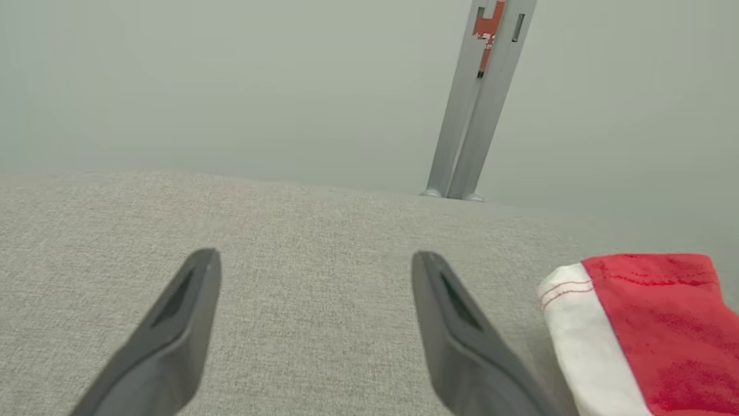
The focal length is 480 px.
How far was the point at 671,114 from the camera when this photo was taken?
73.4cm

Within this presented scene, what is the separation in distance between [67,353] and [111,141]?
0.564 m

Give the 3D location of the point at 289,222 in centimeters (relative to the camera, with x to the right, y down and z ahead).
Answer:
(-6.1, 1.1, 35.8)

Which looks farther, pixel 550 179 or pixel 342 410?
pixel 550 179

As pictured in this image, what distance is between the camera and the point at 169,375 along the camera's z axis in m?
0.071

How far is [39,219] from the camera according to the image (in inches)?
12.38

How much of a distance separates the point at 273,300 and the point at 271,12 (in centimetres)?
47.8

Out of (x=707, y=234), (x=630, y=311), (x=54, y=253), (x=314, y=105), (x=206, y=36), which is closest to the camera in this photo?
(x=630, y=311)

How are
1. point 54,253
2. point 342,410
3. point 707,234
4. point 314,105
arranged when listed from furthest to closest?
1. point 314,105
2. point 707,234
3. point 54,253
4. point 342,410

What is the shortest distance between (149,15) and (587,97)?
605 mm

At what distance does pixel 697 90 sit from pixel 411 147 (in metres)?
0.388

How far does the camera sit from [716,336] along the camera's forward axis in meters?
0.235

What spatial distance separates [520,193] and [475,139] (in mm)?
119

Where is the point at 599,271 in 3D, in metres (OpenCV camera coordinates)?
(0.116, 0.033, 0.261)

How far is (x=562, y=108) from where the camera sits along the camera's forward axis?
72.1 centimetres

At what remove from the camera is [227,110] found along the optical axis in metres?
0.684

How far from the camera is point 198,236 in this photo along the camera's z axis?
1.052 feet

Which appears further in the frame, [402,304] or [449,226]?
[449,226]

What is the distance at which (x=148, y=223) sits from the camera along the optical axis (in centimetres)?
32.7

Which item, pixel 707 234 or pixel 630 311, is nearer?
pixel 630 311

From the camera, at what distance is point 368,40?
65.6cm

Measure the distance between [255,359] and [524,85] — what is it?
0.591 meters

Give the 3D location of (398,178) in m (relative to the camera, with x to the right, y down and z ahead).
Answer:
(0.043, -0.045, 0.758)
